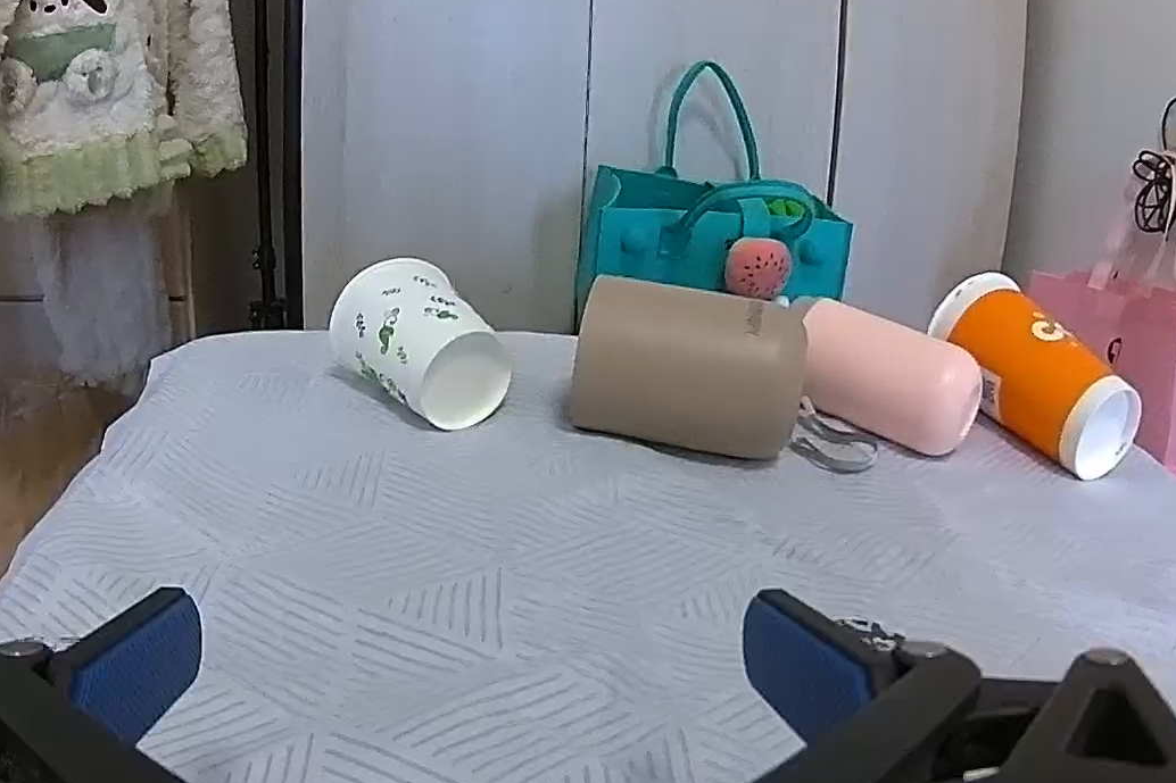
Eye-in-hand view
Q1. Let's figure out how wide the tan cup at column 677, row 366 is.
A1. 7.2 centimetres

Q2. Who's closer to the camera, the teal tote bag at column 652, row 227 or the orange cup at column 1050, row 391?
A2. The orange cup

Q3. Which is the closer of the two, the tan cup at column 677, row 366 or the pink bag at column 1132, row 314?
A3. The tan cup

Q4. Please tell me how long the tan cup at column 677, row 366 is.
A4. 10.5 centimetres

